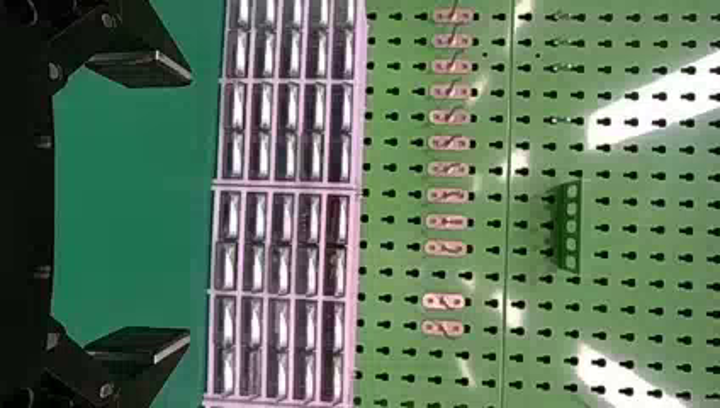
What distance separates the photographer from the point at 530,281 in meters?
0.682

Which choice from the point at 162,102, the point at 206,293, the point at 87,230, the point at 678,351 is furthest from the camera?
the point at 678,351

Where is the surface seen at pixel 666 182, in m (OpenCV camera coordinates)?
(0.563, -0.046, 0.670)

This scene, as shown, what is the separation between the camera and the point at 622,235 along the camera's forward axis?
67.2 cm

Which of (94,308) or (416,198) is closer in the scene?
(94,308)

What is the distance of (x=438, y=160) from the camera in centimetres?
70.0

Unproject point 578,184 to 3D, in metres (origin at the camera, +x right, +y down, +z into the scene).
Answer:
(0.372, -0.039, 0.625)

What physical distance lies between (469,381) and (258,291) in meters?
0.427

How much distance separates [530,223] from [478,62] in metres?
0.324

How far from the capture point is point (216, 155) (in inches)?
22.75

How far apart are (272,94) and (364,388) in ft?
1.823

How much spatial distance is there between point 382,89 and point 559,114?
33.7 cm

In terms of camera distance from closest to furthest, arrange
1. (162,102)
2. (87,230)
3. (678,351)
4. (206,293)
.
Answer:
(87,230) < (162,102) < (206,293) < (678,351)

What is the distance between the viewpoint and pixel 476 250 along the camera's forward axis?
2.263 ft

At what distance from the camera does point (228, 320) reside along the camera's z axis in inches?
22.10

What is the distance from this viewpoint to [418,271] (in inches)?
28.64

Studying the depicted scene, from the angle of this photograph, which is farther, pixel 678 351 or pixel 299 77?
pixel 678 351

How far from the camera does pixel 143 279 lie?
1.365ft

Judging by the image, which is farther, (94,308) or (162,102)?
(162,102)

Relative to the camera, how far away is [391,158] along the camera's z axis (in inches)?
27.84

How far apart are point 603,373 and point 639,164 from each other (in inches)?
15.42

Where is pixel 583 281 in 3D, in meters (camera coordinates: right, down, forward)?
(0.411, 0.137, 0.675)

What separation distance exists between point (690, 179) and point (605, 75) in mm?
250
